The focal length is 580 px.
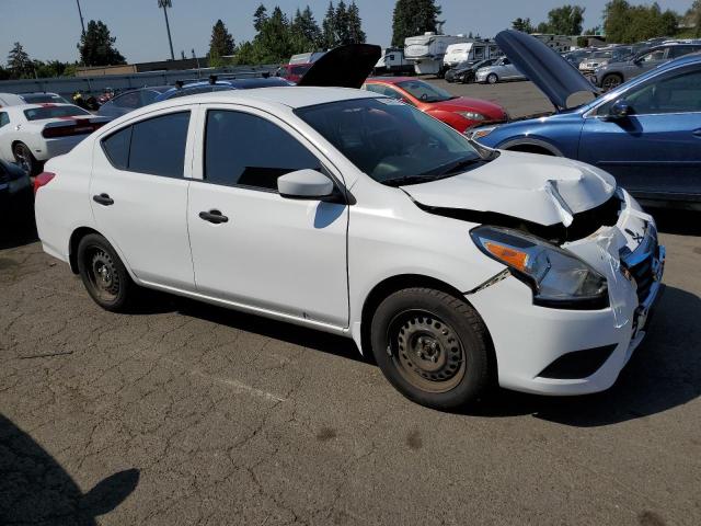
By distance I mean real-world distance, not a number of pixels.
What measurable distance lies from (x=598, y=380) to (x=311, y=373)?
168 cm

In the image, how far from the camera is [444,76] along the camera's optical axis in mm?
45688

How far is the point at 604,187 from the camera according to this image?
11.3 feet

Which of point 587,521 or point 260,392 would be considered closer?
point 587,521

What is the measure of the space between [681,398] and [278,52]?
199 feet

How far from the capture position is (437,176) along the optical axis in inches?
132

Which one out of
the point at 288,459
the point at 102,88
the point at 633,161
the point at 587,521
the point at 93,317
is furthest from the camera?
the point at 102,88

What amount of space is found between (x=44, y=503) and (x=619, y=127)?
5.59 m

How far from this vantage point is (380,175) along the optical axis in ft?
10.8

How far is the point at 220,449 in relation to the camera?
2.96 meters

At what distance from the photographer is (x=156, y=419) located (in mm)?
3275

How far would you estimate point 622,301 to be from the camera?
8.99 ft

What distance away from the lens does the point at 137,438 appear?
122 inches

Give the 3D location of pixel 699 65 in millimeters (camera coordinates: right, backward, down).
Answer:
(3185, -5301, -1805)

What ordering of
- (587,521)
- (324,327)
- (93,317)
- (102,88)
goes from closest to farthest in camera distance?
(587,521)
(324,327)
(93,317)
(102,88)

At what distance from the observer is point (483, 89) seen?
101 feet

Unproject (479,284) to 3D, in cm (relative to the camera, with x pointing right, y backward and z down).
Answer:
(61, -273, 10)

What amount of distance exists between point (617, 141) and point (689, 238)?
1.16m

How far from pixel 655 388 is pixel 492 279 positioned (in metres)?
1.27

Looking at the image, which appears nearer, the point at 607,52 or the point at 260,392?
the point at 260,392

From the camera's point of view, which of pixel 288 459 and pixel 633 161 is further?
pixel 633 161

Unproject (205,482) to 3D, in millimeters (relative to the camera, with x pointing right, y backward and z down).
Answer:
(-684, -2736, 1035)

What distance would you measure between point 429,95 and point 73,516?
31.9ft
